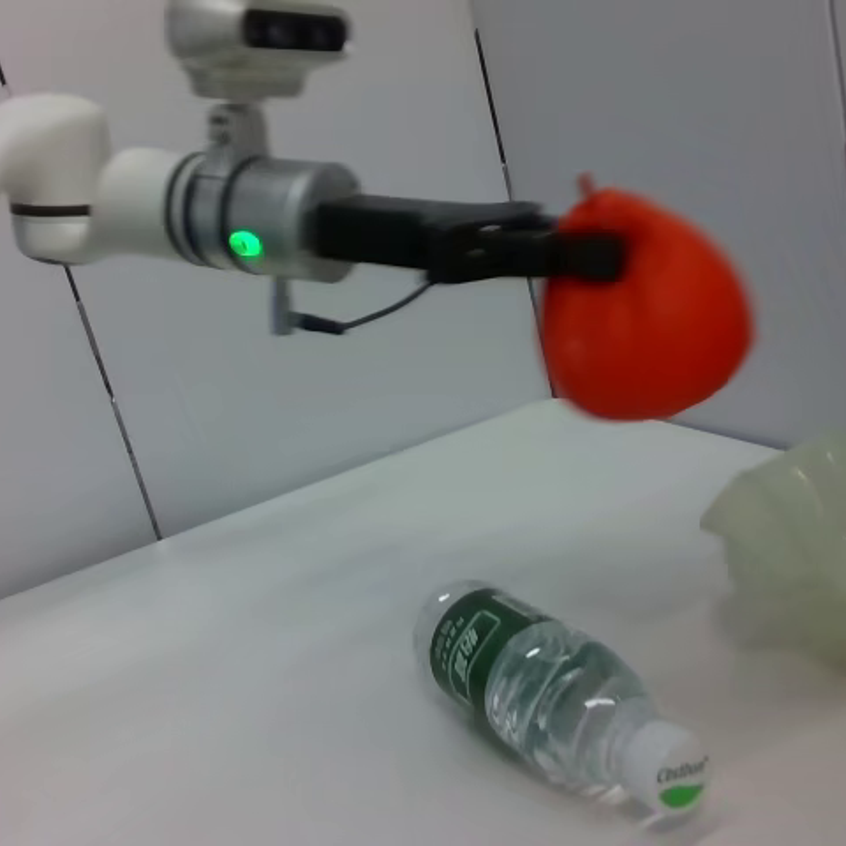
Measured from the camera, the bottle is 455 millimetres away.
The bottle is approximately 61 millimetres in width.
